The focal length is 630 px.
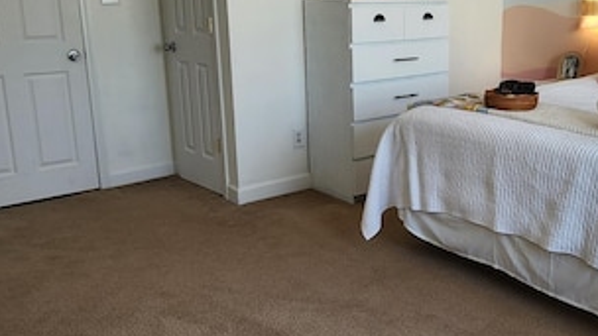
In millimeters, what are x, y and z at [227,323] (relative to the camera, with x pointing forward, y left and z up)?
(2545, 260, -594)

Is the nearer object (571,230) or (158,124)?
(571,230)

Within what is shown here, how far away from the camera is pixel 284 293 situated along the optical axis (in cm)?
274

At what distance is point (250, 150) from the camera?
3.87 metres

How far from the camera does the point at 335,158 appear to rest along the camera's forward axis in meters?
3.87

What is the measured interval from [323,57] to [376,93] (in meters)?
0.39

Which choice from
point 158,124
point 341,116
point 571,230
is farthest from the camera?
point 158,124

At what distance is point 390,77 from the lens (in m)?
3.74

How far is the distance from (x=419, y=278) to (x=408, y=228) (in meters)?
0.29

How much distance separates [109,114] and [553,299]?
9.91 ft

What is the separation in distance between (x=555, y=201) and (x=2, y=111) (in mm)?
3220

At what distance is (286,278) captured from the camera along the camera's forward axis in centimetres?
289

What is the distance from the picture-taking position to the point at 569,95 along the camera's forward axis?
3036 mm

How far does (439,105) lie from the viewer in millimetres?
2924

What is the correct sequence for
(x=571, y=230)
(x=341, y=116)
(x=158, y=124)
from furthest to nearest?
(x=158, y=124), (x=341, y=116), (x=571, y=230)

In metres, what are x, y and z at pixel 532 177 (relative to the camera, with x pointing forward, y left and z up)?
(2.28, -0.88, -0.04)

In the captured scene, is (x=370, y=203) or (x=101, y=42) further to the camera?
(x=101, y=42)

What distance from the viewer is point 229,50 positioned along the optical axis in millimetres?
3676

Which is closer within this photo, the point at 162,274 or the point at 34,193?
the point at 162,274

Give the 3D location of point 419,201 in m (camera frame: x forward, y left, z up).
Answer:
(2.79, -0.55, -0.15)

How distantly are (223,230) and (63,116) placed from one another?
1.39 m

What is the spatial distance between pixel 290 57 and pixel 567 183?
2139 mm

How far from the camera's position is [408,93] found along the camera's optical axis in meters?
3.85
